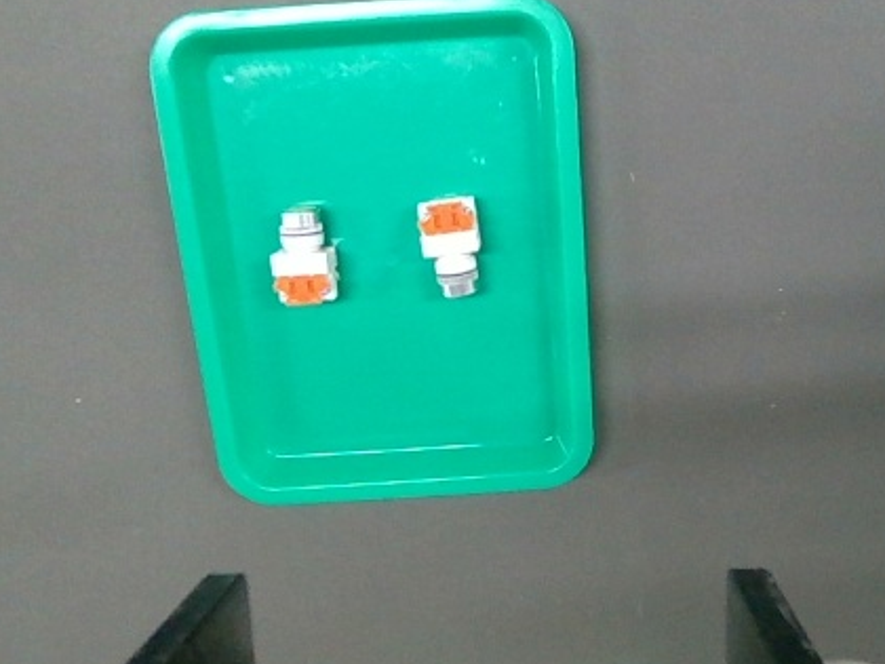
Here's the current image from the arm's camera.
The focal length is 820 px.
> Which way is the green tray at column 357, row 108 from the fingertips, left or right, and how far? Tell me briefly.
It's 4.4 inches left.
> On the wrist camera, does the arm need to shift up or down to be pointed dead at the green tray? Answer in a sentence.
It has to go up to point at the green tray.
> What is the forward (approach-axis) distance from the jaw tips to the green tray? Tell me briefly.
Roughly 15.3 inches.
